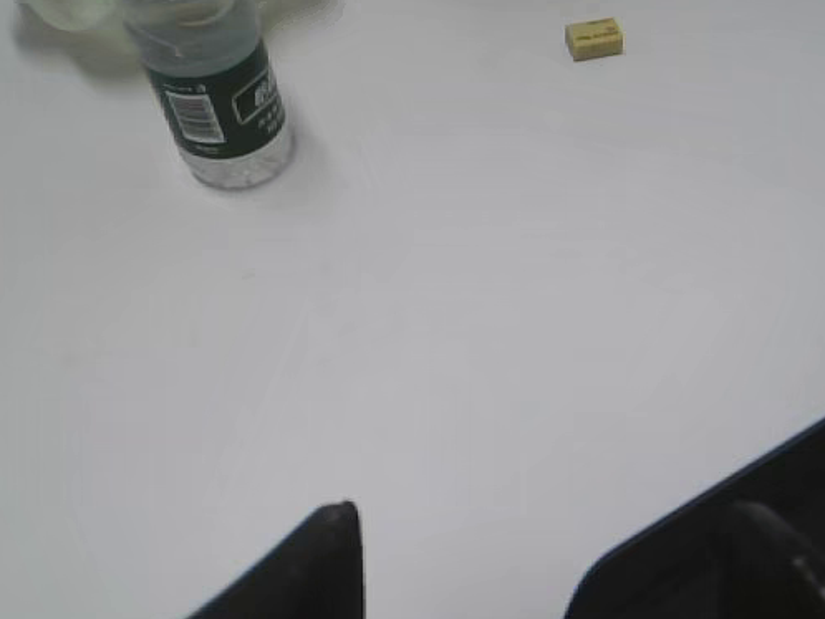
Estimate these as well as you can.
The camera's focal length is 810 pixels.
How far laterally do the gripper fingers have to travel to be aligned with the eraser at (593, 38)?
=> The side offset from the fingertips to the eraser at (593, 38) works out to 3.9 cm to the right.
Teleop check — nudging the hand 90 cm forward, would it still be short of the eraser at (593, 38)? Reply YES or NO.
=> NO
